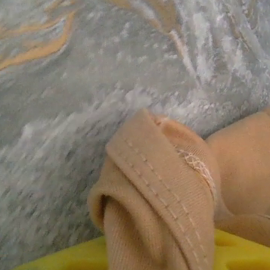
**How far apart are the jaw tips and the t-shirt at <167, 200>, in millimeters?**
About 35 millimeters.

